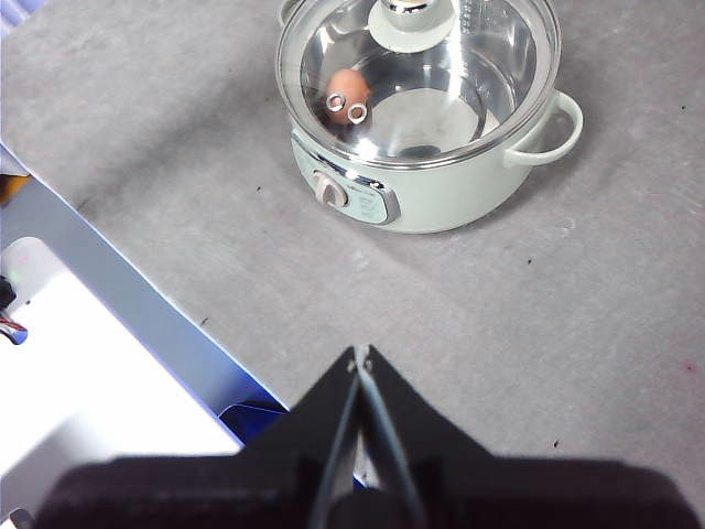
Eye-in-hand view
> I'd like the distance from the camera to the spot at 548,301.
46.4 centimetres
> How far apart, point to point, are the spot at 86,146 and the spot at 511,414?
57.0 centimetres
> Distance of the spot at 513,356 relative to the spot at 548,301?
6.2 centimetres
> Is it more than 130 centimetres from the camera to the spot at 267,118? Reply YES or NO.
NO
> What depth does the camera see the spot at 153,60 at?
65.2 centimetres
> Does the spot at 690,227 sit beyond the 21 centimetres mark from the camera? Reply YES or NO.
YES
